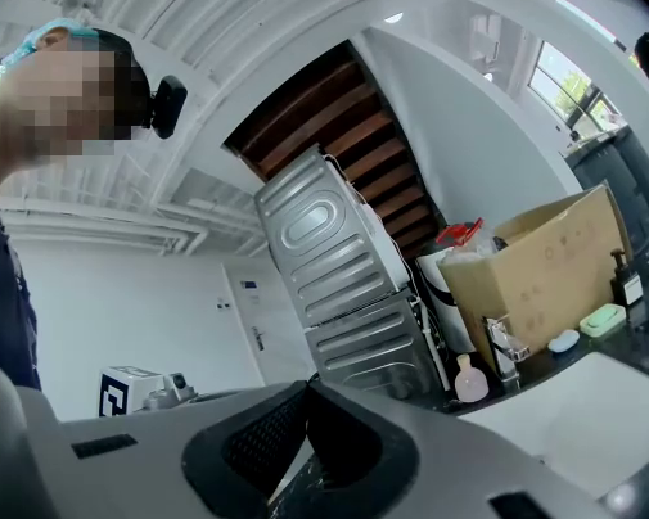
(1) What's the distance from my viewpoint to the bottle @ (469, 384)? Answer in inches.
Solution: 13 inches
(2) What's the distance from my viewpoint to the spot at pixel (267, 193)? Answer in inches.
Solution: 41 inches
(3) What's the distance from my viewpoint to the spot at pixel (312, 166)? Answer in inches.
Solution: 37 inches
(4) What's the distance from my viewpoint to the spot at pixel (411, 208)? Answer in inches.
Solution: 82 inches
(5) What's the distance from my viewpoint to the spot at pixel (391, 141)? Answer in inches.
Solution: 63 inches
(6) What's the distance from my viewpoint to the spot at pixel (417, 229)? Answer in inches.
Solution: 88 inches
